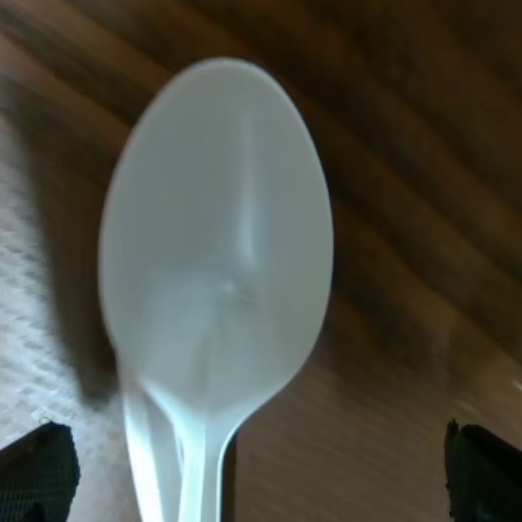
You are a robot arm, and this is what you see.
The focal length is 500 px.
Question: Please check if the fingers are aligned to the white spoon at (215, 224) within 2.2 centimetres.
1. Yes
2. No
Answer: 2

